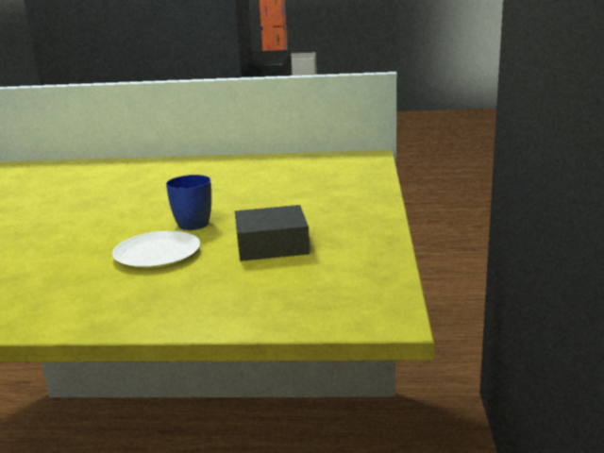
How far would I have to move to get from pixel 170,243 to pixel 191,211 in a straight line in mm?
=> 78 millimetres
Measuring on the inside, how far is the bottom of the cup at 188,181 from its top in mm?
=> 85 millimetres
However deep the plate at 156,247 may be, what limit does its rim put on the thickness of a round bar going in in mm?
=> 147 millimetres
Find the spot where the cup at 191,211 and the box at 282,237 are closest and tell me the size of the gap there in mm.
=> 75 millimetres
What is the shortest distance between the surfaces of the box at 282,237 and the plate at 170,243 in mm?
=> 66 millimetres
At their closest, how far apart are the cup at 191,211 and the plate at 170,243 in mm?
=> 32 millimetres
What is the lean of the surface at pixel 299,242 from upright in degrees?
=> 0°
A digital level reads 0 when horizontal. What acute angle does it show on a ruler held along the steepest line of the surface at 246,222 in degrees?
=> 0°
